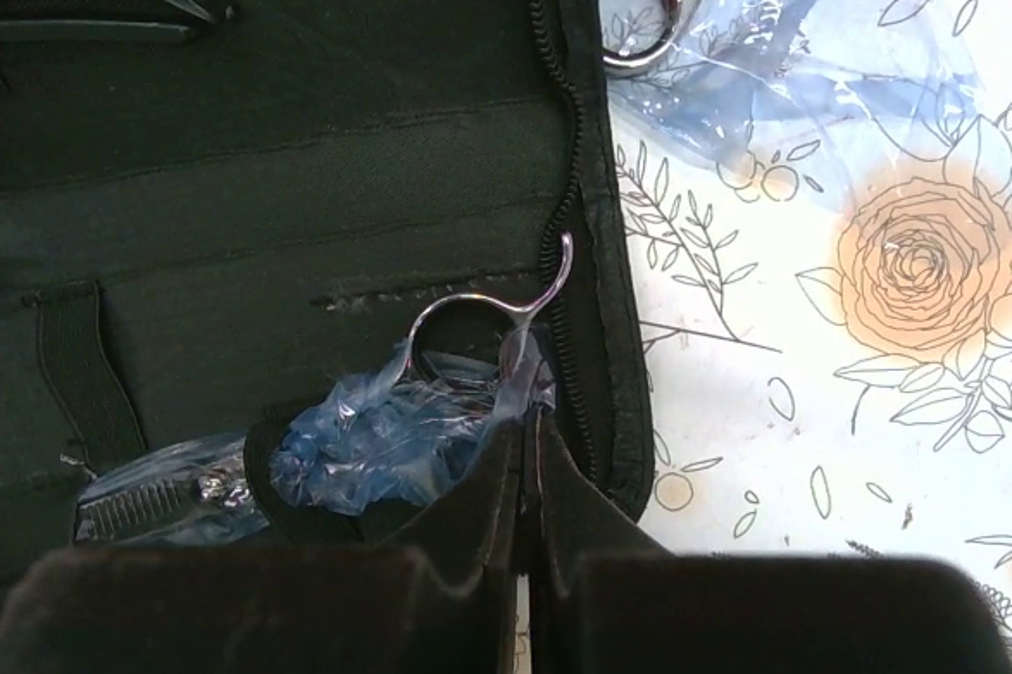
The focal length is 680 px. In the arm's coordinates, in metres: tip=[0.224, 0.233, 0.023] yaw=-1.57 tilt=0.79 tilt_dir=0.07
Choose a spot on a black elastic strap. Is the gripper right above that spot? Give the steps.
Black elastic strap: at (78, 374)
Spot straight below the gripper: (527, 425)
Gap right in the image: about -0.107 m
Gap up in the image: about 0.012 m
Image right, in the arm's axes = (cos(yaw), sin(yaw)) = (cos(-1.57), sin(-1.57)) = (0.001, -1.000)
Image up, in the arm's axes = (-sin(yaw), cos(yaw)) = (1.000, 0.001)
Move = gap right * image right + gap up * image up = -0.107 * (0.001, -1.000) + 0.012 * (1.000, 0.001) = (0.012, 0.107) m
Goal = tip + move = (0.224, 0.233) + (0.012, 0.107) = (0.236, 0.340) m
Length of the move = sqrt(0.012^2 + 0.107^2) = 0.108 m
Lined up (within 0.02 m)? 0.108 >= 0.02, so no
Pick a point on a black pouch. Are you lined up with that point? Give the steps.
Black pouch: at (221, 218)
Spot straight below the gripper: (527, 425)
Gap right in the image: about -0.070 m
Gap up in the image: about 0.048 m
Image right, in the arm's axes = (cos(yaw), sin(yaw)) = (cos(-1.57), sin(-1.57)) = (0.001, -1.000)
Image up, in the arm's axes = (-sin(yaw), cos(yaw)) = (1.000, 0.001)
Move = gap right * image right + gap up * image up = -0.070 * (0.001, -1.000) + 0.048 * (1.000, 0.001) = (0.048, 0.070) m
Goal = tip + move = (0.224, 0.233) + (0.048, 0.070) = (0.272, 0.303) m
Length of the move = sqrt(0.048^2 + 0.070^2) = 0.085 m
Lined up (within 0.02 m)? 0.085 >= 0.02, so no
